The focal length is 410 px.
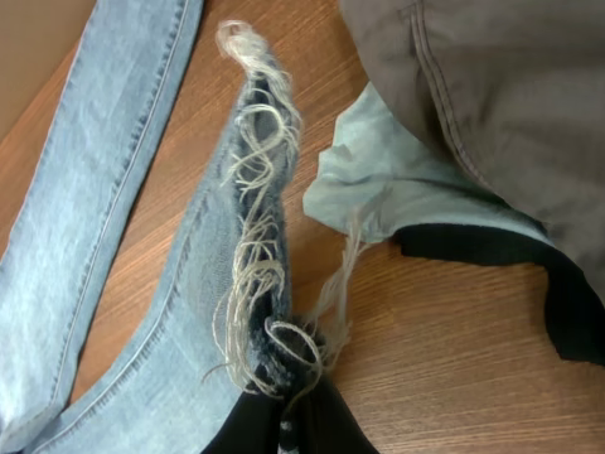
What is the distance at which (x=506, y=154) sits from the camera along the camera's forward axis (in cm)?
17.0

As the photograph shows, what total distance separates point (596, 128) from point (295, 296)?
0.663 feet

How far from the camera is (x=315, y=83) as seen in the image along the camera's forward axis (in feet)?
0.938

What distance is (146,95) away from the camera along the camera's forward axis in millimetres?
366

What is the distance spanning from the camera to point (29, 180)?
0.480 metres

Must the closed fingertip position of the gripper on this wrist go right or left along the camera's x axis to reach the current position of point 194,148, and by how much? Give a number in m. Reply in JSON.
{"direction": "left", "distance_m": 0.088}

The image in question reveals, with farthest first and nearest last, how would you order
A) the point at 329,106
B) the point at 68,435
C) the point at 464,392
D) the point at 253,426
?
the point at 68,435, the point at 329,106, the point at 464,392, the point at 253,426

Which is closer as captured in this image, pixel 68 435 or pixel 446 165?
pixel 446 165

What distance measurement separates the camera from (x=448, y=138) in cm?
18.5

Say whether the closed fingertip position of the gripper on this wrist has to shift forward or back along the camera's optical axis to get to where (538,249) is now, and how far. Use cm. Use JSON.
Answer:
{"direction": "forward", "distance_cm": 10.3}

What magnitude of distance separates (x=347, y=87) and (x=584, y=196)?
0.526 ft

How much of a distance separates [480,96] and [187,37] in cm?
26.1

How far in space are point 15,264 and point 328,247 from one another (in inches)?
17.32

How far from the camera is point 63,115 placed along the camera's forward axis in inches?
16.92

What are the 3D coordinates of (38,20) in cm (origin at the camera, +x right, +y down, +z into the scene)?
(-25.4, -19.8, 38.0)

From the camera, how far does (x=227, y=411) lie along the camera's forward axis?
329 mm

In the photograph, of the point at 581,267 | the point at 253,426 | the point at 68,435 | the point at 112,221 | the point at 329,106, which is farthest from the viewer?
the point at 68,435

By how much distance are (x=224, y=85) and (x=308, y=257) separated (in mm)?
155

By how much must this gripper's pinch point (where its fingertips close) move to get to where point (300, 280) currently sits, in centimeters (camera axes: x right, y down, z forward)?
(0.2, 0.4, 20.1)

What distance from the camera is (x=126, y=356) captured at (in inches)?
15.55

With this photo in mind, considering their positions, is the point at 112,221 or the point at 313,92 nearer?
the point at 313,92

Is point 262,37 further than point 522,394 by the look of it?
Yes

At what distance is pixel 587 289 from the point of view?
19.5 centimetres

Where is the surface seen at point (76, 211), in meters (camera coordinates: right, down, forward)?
(-0.244, -0.017, 0.430)

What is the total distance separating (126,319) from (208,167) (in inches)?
7.26

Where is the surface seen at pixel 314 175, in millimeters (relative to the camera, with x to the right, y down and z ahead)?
(8, -36, 289)

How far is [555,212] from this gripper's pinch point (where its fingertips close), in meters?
0.137
